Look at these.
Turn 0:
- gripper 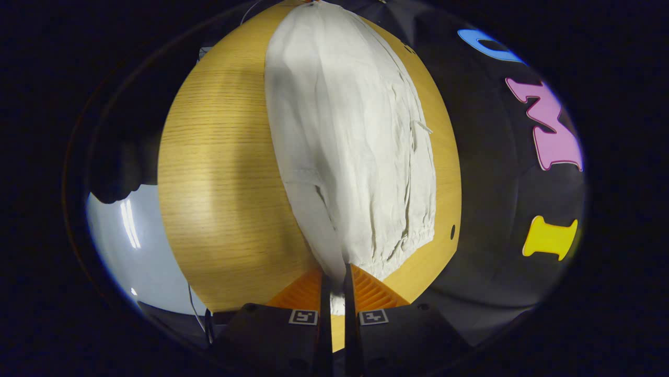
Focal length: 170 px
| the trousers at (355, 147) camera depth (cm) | 17.0 |
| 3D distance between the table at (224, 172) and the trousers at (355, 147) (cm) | 12.8 |
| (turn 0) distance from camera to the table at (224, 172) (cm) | 10.0 |
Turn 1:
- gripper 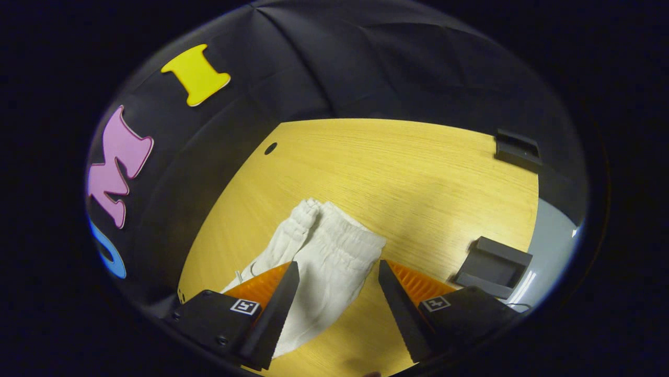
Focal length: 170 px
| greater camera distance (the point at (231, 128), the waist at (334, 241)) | point at (231, 128) |
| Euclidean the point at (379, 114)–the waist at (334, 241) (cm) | 53.0 |
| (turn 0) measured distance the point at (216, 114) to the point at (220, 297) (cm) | 16.6 |
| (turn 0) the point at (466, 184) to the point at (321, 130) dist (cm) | 70.9 |
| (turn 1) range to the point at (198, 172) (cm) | 43.6 |
